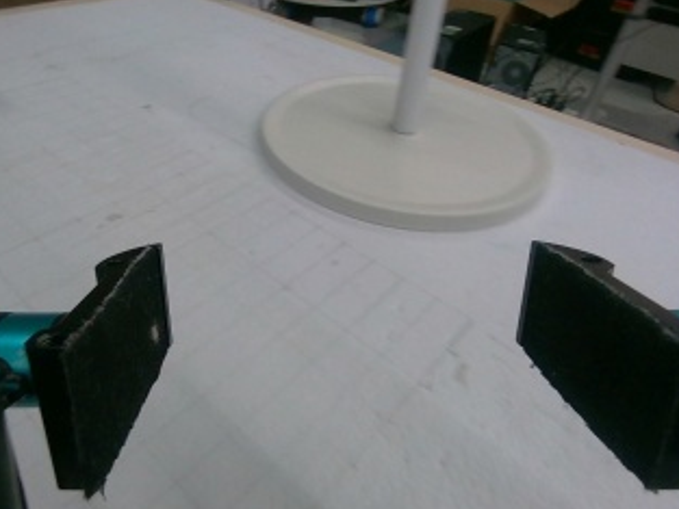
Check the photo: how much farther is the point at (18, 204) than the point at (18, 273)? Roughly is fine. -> 0.04 m
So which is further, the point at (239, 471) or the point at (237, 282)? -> The point at (237, 282)
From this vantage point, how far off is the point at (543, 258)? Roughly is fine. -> 0.10 m
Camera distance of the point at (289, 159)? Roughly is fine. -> 0.30 m
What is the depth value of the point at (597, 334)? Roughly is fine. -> 0.08 m
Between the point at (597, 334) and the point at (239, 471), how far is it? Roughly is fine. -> 0.13 m
